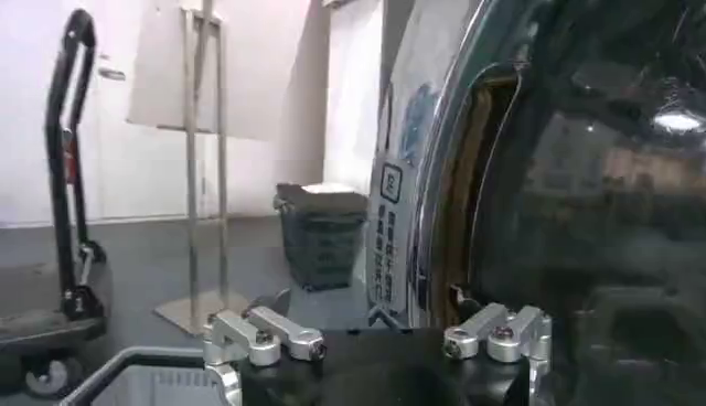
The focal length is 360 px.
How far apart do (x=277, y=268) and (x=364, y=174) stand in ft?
2.09

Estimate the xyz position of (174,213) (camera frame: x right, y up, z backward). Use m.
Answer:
(-1.453, -0.043, -2.876)

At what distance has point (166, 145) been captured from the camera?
9.118 feet

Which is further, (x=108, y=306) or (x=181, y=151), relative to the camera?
(x=181, y=151)

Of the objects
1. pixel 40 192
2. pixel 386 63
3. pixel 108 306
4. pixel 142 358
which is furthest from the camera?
pixel 40 192

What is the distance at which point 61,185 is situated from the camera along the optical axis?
2.523ft

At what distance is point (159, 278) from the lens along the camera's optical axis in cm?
159.1

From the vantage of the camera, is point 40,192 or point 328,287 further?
point 40,192

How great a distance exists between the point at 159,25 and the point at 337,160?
1098 mm

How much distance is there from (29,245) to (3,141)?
798 millimetres

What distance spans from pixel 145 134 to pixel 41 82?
0.65m

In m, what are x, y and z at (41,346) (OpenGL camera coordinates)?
(-0.666, -0.294, -0.754)

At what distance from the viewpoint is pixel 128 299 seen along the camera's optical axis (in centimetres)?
137.2

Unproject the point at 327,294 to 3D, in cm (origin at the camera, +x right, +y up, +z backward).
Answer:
(-12.4, -37.2, -156.3)

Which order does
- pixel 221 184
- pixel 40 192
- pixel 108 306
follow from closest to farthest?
pixel 108 306 < pixel 221 184 < pixel 40 192

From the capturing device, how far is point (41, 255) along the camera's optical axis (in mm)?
1833

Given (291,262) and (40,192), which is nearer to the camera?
(291,262)

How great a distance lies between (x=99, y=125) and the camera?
2.52 metres

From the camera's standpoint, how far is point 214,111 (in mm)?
1292

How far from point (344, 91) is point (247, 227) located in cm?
129.9

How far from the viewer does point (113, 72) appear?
254.0 centimetres

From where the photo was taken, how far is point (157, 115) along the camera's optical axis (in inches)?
46.08

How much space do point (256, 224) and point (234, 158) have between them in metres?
0.56
